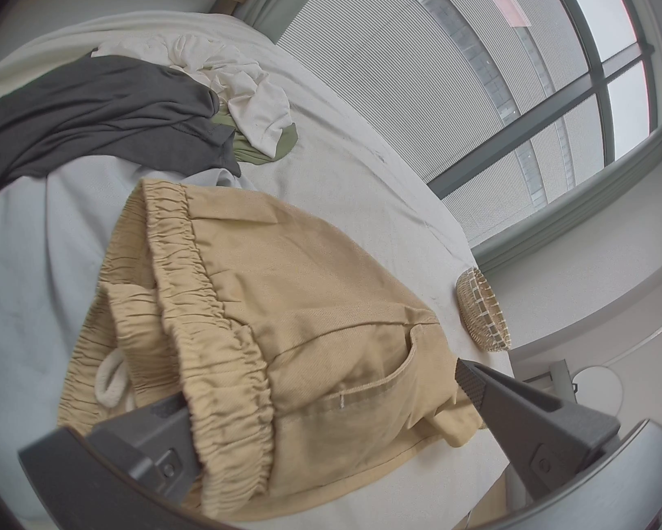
**Is the spot at pixel [474, 178] at less than 250 cm from the camera?**
yes

**Is the spot at pixel [471, 209] at less than 300 cm from the camera?**
yes

**Is the spot at pixel [381, 244] at less than 20 cm from the camera?**
no

**Is the spot at pixel [214, 120] at less than 40 cm from the camera?**
yes

**Is the spot at pixel [306, 257] at less than 50 cm from the camera?**
yes

**Is the spot at pixel [525, 263] at less than 300 cm from the camera?**
yes

**Need depth of the spot at pixel [452, 422] from the camera. A rough figure will do.**
20 cm

**Find the distance between the spot at pixel [306, 257] and the spot at pixel [474, 178]. A rough figure will do.**
157 cm

